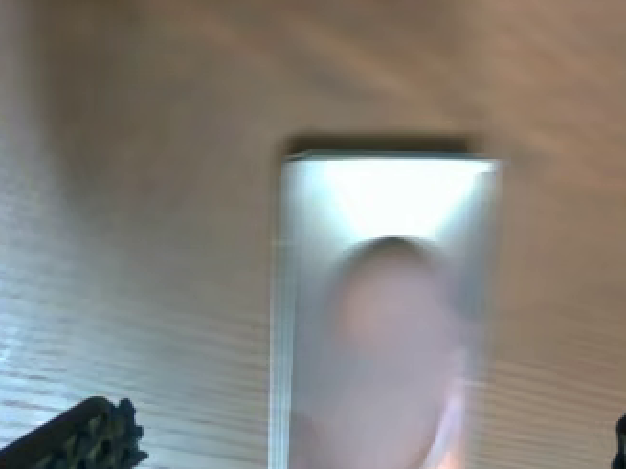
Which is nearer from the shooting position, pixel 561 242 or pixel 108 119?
pixel 108 119

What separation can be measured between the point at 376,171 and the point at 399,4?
56 mm

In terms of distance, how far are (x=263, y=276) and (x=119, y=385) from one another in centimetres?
5.5

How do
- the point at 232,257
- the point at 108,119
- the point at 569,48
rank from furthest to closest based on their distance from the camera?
the point at 569,48
the point at 232,257
the point at 108,119

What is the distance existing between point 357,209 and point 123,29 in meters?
0.089

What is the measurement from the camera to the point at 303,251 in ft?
0.684

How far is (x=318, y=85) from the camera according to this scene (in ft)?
0.655

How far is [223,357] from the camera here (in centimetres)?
20.9

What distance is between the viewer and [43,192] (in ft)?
0.591

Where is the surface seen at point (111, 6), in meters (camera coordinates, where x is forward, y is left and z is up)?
(0.175, 0.055, 0.063)

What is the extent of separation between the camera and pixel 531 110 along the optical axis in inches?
9.00

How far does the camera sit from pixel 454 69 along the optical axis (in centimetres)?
21.4

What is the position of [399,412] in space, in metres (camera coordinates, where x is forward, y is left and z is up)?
(0.237, -0.033, -0.068)

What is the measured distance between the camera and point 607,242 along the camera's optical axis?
0.844 ft

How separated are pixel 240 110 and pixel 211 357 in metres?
0.080

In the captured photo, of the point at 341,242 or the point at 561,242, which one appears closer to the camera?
the point at 341,242

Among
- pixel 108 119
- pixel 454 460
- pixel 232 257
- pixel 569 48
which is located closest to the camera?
pixel 108 119

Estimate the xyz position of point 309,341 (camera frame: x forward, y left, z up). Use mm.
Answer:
(217, 1, -37)

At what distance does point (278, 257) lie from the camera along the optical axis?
8.17 inches

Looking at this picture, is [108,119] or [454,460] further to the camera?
[454,460]

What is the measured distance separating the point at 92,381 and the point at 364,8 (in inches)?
5.65

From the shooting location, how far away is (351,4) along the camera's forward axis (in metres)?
0.197

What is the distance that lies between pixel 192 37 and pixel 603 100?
6.41 inches
